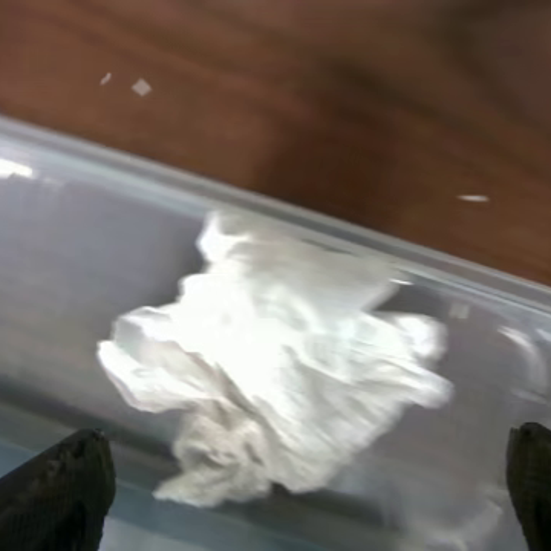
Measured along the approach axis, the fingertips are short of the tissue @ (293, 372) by 9.3cm.
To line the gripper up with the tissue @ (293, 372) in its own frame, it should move 0.4cm to the left and 5.1cm down.
